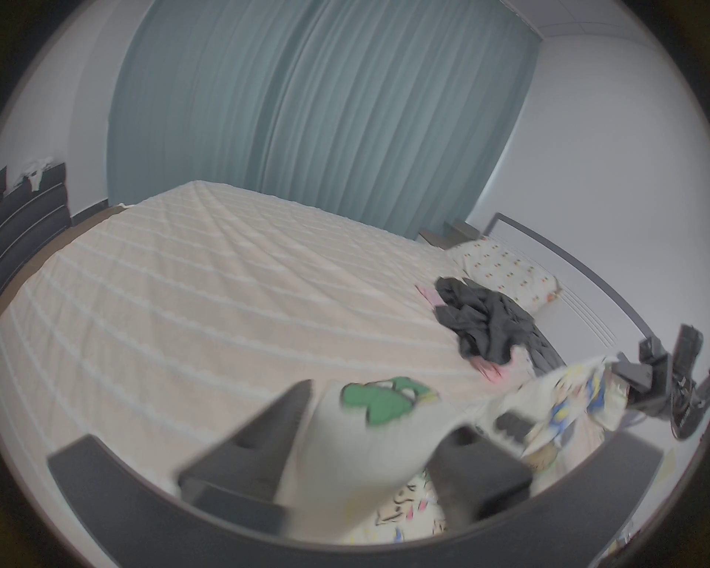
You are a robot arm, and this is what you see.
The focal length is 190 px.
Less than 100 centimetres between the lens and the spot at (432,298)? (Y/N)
Y

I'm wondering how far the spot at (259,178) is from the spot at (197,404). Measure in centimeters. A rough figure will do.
136 centimetres

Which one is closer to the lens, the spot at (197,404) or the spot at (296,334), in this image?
The spot at (197,404)

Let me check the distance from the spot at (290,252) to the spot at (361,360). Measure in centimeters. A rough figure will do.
38 centimetres

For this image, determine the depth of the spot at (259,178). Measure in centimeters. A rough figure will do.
112 centimetres

